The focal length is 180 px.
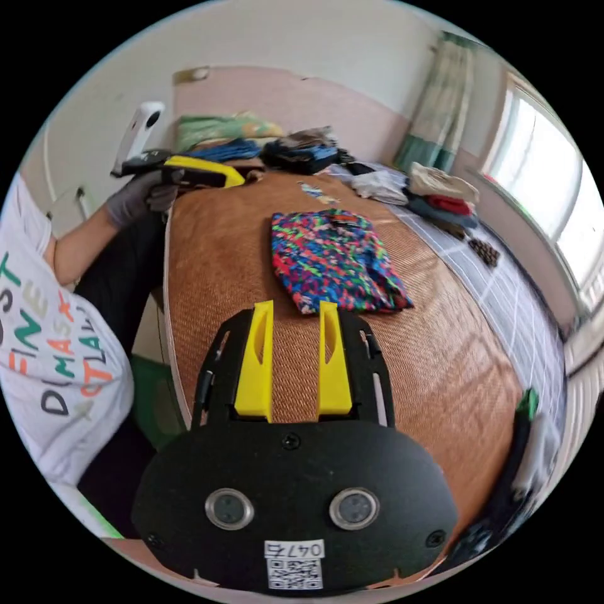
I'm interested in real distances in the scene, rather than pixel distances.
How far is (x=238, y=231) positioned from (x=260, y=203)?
17.0cm

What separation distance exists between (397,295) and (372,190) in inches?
24.69

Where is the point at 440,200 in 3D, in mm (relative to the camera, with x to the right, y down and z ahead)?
(678, -528, 623)

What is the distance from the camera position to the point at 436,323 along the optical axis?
38.1 centimetres

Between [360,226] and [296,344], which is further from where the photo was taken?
[360,226]

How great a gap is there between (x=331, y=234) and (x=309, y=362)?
1.100 ft

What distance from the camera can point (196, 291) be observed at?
1.053ft

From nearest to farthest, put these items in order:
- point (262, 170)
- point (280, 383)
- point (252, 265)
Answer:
point (280, 383)
point (252, 265)
point (262, 170)

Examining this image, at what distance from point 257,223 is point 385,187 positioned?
0.67 m

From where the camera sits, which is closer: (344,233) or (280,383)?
(280,383)

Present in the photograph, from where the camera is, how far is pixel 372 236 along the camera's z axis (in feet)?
1.46

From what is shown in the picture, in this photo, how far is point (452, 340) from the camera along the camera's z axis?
0.36m

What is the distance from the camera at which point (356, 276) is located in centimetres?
37.3

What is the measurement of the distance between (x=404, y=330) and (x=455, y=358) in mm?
178

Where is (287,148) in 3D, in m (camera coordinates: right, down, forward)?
(-0.080, -0.790, 0.675)

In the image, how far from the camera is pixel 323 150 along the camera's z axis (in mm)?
712

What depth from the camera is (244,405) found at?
0.06 metres

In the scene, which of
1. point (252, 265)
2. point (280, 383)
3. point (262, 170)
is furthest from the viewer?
point (262, 170)

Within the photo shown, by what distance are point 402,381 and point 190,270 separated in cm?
49.5

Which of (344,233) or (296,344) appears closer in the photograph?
(296,344)

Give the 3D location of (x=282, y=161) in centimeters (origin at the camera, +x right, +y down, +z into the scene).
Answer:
(-11.3, -76.3, 74.1)

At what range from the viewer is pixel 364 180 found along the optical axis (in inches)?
29.08

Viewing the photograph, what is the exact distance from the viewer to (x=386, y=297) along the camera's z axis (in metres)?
0.36
